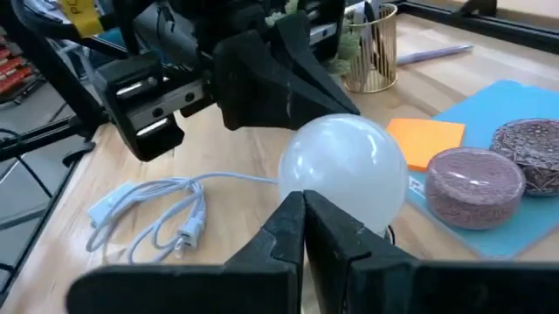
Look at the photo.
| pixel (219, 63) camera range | 15 cm. |
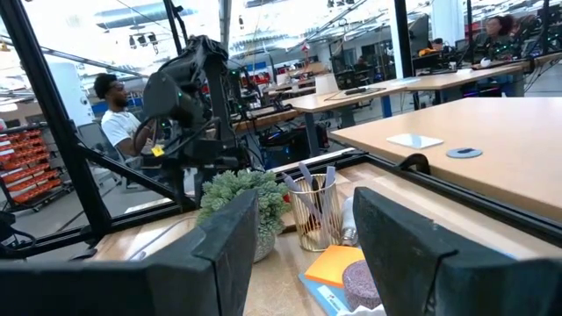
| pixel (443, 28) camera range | 377 cm. |
